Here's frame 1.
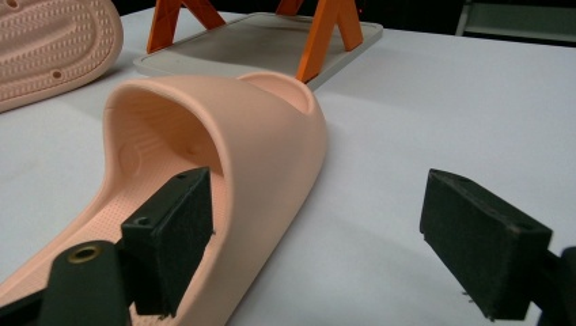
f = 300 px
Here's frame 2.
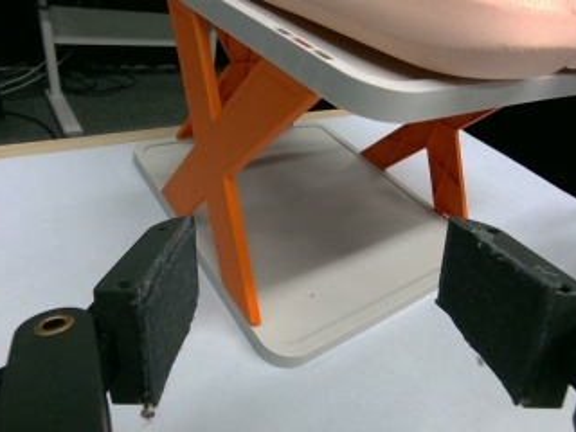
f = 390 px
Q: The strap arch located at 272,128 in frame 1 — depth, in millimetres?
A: About 154 millimeters
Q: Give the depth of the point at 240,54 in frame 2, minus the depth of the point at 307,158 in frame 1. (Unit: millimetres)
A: 151 millimeters
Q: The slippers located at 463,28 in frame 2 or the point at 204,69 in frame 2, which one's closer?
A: The slippers located at 463,28 in frame 2
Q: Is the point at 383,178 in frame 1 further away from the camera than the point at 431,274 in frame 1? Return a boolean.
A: True
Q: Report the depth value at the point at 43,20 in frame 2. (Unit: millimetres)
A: About 1541 millimeters
